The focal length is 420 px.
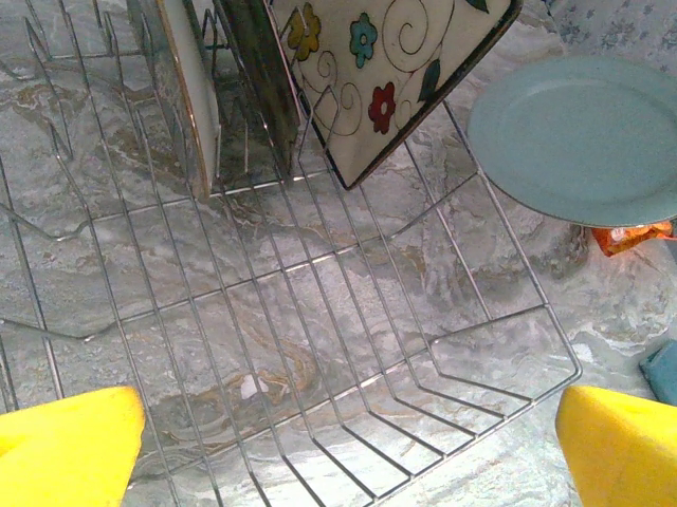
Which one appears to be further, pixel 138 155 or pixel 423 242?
pixel 423 242

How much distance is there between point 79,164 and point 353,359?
0.937 ft

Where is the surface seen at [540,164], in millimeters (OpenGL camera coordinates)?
(188, 86, -395)

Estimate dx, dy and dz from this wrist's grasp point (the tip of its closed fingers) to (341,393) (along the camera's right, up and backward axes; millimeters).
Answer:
(-4, -85, -263)

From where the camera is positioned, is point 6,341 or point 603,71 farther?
point 603,71

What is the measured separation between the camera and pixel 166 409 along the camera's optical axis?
310mm

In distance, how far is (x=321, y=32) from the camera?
1.203ft

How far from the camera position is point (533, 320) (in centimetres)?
45.2

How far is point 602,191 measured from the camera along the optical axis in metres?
0.363

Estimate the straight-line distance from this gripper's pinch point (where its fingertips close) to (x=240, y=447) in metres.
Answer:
0.260

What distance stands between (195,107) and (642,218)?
13.46 inches

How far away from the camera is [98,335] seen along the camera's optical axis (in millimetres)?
309

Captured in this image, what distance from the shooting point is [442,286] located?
0.425 m

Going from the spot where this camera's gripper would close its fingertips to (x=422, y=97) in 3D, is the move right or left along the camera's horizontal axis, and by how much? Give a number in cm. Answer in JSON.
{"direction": "right", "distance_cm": 5.3}

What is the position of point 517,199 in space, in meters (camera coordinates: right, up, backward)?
(0.152, 0.048, -0.362)

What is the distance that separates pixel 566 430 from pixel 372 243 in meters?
0.328

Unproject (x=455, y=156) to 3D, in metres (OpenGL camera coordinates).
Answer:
(0.130, 0.114, -0.484)

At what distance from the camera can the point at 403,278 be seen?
413 millimetres

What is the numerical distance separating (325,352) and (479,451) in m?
0.175

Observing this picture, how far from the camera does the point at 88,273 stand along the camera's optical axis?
32.0 cm

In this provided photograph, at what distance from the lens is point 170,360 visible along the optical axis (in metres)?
0.322

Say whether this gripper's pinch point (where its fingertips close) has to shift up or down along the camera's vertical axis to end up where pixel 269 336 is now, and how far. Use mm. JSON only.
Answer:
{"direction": "down", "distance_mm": 35}

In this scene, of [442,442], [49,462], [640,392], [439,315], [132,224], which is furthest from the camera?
[640,392]

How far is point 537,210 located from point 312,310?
0.213 m

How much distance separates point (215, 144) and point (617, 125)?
0.381 metres

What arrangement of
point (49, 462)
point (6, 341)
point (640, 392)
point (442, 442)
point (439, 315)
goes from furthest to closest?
point (640, 392) → point (439, 315) → point (442, 442) → point (6, 341) → point (49, 462)
